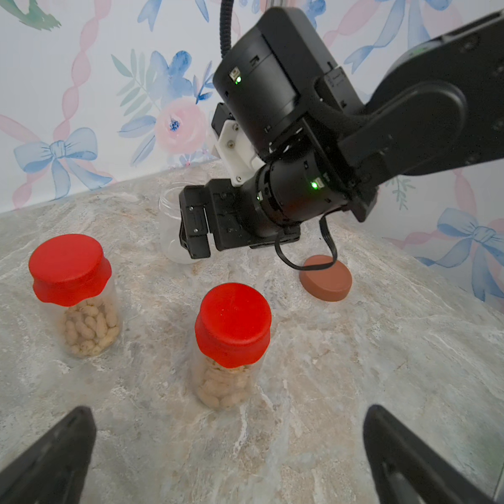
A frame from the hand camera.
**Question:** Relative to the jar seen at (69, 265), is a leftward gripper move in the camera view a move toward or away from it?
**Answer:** toward

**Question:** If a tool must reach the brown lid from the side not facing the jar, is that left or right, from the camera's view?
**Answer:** right

